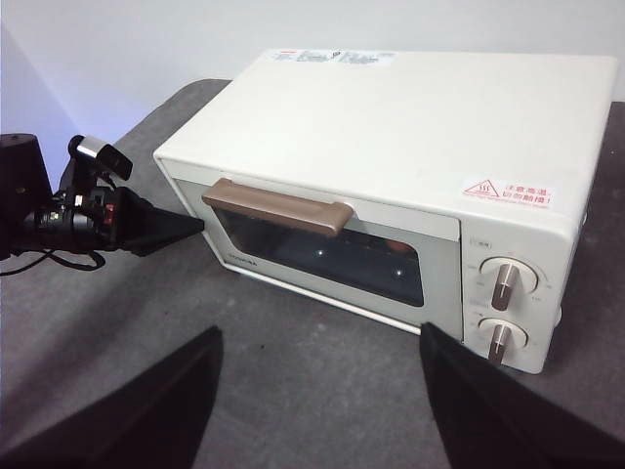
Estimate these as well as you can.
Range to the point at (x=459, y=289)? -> About 34.2 cm from the camera.
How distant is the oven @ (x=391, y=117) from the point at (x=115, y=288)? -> ~44.5 cm
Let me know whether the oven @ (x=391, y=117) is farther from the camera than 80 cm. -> No
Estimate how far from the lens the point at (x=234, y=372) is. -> The depth is 47.1 cm.
